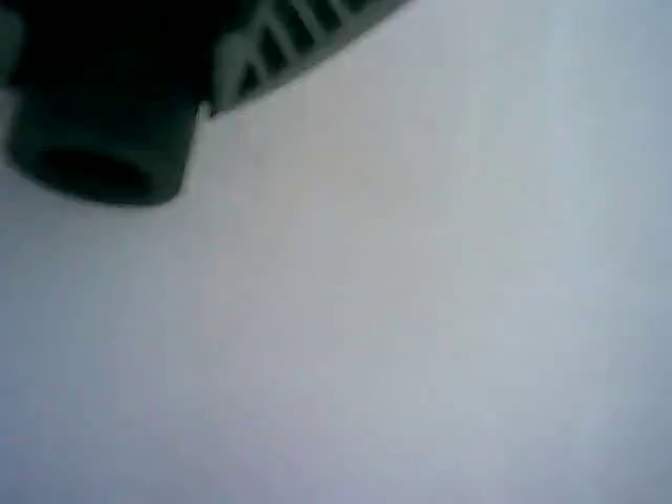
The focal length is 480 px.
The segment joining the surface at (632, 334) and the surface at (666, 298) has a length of one centimetre.
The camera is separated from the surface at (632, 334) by twelve centimetres.
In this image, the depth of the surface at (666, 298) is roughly eleven centimetres.
